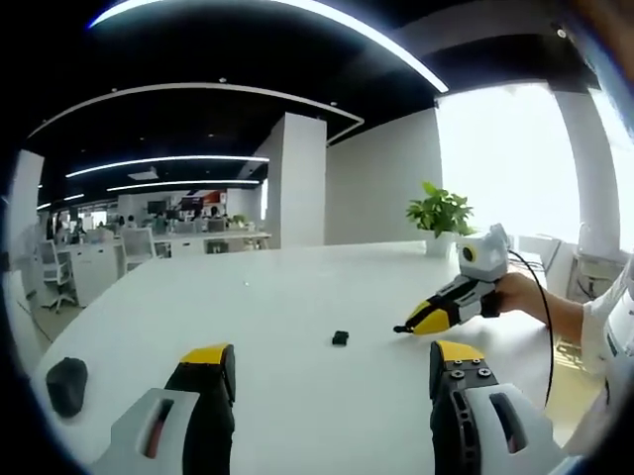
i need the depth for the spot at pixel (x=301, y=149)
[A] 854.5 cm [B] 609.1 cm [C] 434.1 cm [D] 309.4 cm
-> [D] 309.4 cm
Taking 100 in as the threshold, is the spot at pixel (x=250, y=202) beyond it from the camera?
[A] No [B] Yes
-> [B] Yes
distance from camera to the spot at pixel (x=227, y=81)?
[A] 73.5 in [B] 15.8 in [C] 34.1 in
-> [A] 73.5 in
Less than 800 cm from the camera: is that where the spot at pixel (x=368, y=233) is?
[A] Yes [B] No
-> [A] Yes
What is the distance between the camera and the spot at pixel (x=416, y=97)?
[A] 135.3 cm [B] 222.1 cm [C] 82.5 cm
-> [B] 222.1 cm
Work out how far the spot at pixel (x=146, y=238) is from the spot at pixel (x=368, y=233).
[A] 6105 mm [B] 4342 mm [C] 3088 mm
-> [C] 3088 mm
